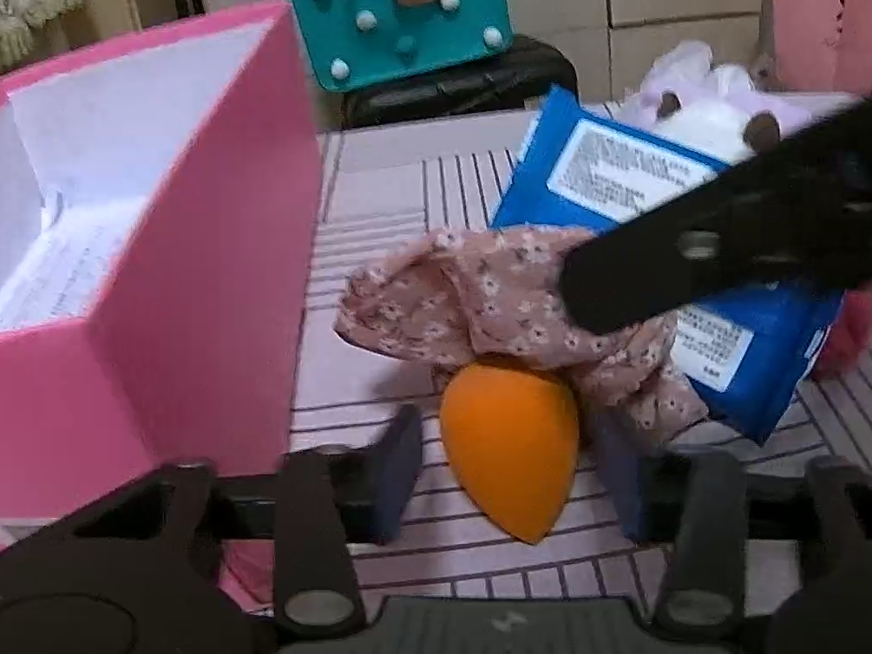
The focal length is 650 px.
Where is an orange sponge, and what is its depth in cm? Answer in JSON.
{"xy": [509, 454], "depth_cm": 16.7}
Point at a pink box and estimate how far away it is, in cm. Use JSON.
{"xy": [63, 290], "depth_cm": 29.7}
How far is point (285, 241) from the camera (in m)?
0.256
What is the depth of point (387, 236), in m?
0.319
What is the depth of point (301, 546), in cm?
7.6
